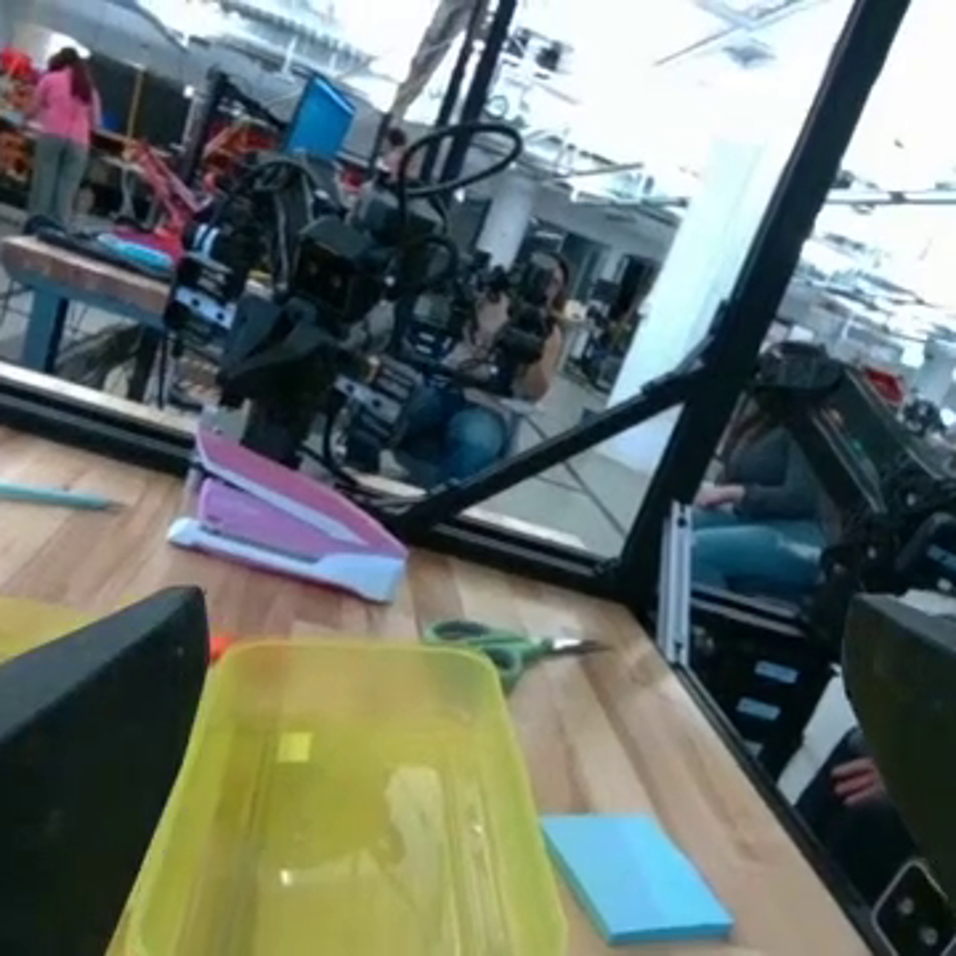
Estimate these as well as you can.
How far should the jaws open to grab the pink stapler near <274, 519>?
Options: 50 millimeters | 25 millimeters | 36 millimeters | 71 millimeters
71 millimeters
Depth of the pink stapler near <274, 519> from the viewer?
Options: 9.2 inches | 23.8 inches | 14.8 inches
23.8 inches
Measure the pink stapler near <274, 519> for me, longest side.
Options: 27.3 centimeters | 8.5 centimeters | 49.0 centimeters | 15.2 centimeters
15.2 centimeters
